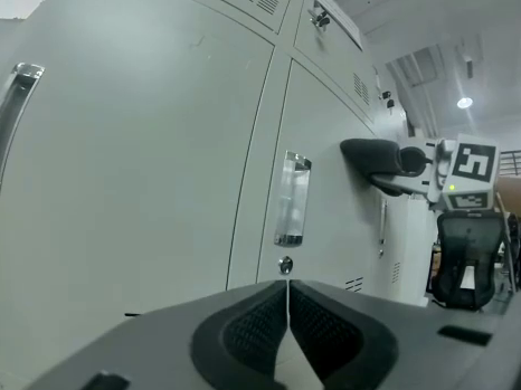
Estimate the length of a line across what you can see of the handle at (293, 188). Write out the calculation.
Actual span ≈ 10.8 cm
Endpoints: (287, 246), (298, 155)
Span in pixels = √((298 − 287)² + (246 − 155)²) = 92 px
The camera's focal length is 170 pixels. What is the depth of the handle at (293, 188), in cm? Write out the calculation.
Distance from the camera = focal length × actual span ÷ span in pixels = 170 × 10.8 ÷ 92 = 20.0 cm
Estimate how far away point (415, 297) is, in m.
0.520
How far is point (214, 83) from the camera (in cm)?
13.8
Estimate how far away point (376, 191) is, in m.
0.343
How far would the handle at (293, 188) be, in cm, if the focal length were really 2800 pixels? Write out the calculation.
Distance from the camera = focal length × actual span ÷ span in pixels = 2800 × 10.8 ÷ 92 = 328.7 cm
